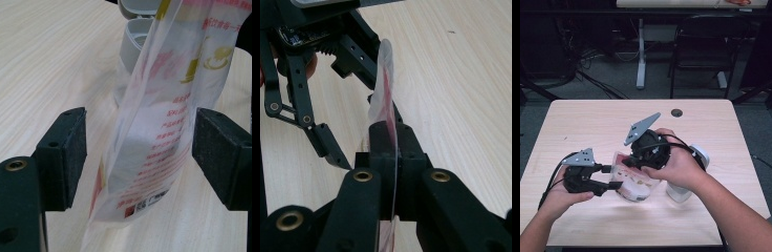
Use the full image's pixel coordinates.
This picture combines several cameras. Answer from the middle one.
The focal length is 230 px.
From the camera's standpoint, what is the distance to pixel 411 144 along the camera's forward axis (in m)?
0.089

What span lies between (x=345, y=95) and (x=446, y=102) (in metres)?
0.167

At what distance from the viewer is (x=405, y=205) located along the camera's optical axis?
0.267 ft

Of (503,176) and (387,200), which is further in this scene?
(503,176)

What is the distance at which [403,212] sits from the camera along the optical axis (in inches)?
3.23

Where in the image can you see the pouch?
(383, 89)

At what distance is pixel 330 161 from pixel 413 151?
95mm

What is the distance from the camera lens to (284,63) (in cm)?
16.2

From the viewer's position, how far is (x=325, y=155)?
0.530ft

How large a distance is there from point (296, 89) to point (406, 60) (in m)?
0.298

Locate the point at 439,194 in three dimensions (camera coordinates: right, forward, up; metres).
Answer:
(0.014, 0.063, -0.019)

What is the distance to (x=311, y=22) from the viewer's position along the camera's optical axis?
0.143m

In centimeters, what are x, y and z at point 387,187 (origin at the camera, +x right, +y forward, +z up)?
(0.0, 8.0, -2.2)

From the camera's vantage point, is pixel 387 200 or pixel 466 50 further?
pixel 466 50

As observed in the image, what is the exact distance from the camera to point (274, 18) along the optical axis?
0.143 metres

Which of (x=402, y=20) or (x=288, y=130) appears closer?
(x=288, y=130)

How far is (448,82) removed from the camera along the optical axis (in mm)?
404

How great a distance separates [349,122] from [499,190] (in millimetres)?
239
